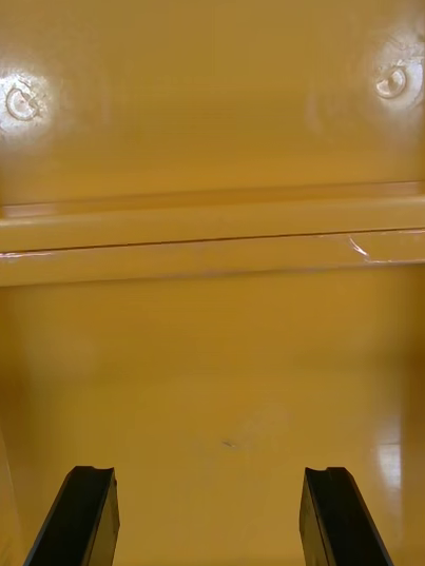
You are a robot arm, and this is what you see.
The estimated depth of the spot at (367, 132) from the camera is 237 mm.
Relative to the camera, the spot at (311, 42) sits at a depth of 226 mm.
Relative to the camera, the spot at (242, 481) is deeper than the spot at (35, 272) by 100 mm.
The range from the camera to the spot at (200, 304) is 261 mm.
The Euclidean distance from the spot at (367, 132) to the spot at (279, 62) measures 63 mm.
The camera sees the spot at (279, 62) at a depth of 228 mm.
The camera's distance to the spot at (360, 15) comes out to 223 mm.
From the spot at (200, 304) to the spot at (360, 15) it is 186 mm.
